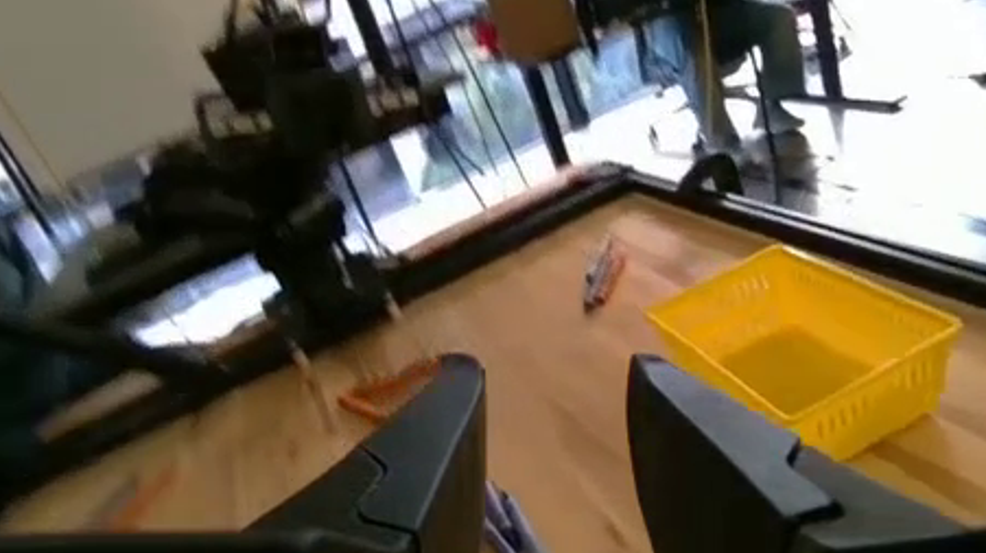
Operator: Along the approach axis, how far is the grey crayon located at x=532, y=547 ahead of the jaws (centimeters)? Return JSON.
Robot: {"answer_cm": 22.2}
